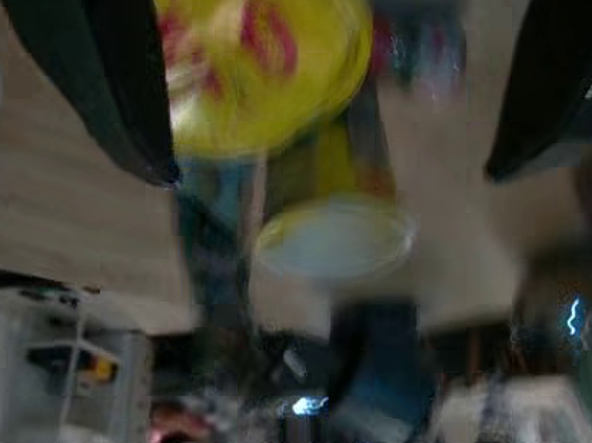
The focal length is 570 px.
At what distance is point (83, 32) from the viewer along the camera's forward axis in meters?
0.067

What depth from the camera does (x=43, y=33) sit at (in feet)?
0.223

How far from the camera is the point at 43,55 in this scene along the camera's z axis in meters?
0.071

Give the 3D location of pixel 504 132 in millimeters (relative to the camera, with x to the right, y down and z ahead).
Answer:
(38, -16, 103)

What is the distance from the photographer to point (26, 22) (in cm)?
6.7

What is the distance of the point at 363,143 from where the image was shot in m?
0.302

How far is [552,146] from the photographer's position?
0.285ft

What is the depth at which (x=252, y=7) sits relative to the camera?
0.169 metres

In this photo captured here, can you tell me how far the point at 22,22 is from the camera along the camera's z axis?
0.222ft

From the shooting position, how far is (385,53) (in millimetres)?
294

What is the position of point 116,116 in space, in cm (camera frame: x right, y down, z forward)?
(-2.5, -1.5, 7.9)
